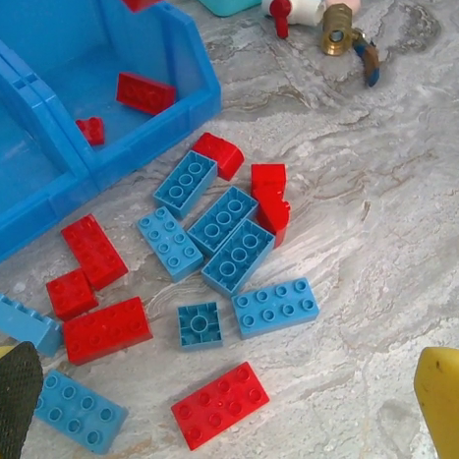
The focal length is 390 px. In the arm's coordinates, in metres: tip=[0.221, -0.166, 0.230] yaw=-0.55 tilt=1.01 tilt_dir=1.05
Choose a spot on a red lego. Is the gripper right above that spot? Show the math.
Red lego: pixel (220, 404)
Going straight down, the gripper lands at: (238, 433)
Offset right in the image ≈ -0.013 m
Offset up in the image ≈ 0.017 m
Image right, in the arm's axes = (cos(yaw), sin(yaw)) = (cos(-0.55), sin(-0.55)) = (0.853, -0.523)
Image up, in the arm's axes = (-sin(yaw), cos(yaw)) = (0.523, 0.853)
Move = offset right × image right + offset up × image up = -0.013 × (0.853, -0.523) + 0.017 × (0.523, 0.853) = (-0.002, 0.021) m
Target = tip + move = (0.221, -0.166) + (-0.002, 0.021) = (0.219, -0.145) m
Distance to move = √((-0.002)² + 0.021²) = 0.021 m
Lined up (within 0.02 m)? 0.021 ≥ 0.02, so no
